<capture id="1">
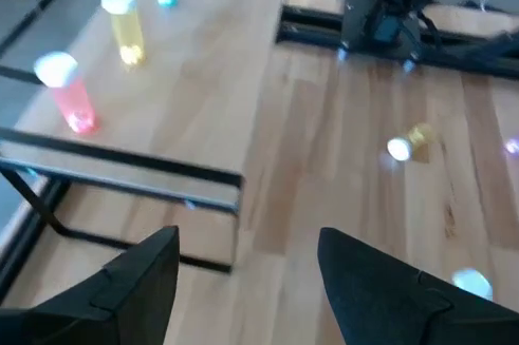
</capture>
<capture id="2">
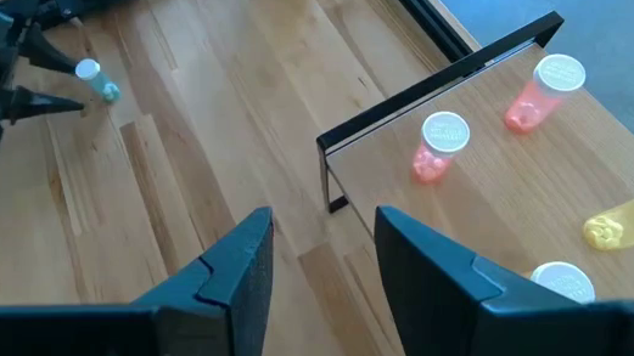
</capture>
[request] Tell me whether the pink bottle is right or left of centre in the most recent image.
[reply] Right.
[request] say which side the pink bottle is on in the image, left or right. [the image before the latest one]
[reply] Left.
